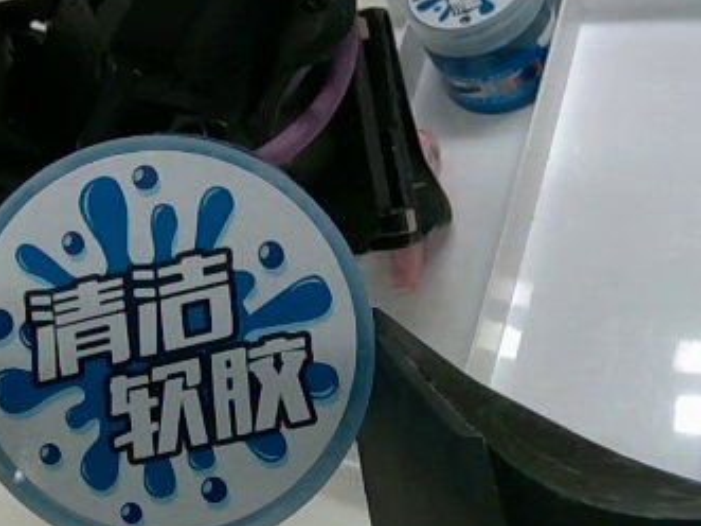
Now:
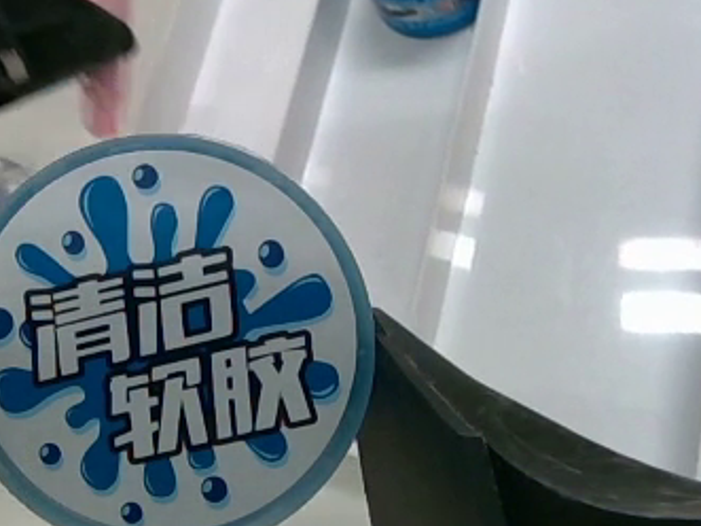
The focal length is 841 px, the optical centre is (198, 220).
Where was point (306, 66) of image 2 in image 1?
hidden
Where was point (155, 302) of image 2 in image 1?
moved
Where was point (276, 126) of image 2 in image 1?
hidden
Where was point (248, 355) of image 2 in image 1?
moved
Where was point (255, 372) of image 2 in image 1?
moved
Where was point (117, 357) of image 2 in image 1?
moved
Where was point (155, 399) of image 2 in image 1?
moved
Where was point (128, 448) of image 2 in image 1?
moved
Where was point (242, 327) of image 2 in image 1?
moved
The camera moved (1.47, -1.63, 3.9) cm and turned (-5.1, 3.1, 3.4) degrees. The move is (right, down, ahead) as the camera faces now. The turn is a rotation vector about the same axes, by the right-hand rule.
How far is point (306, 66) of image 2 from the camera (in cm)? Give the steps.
Same point in image 1: hidden, so can't triangulate
Estimated depth: about 41.0 cm
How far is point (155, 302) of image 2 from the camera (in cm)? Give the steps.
Same point in image 1: it moved, so can't triangulate
Estimated depth: about 12.4 cm
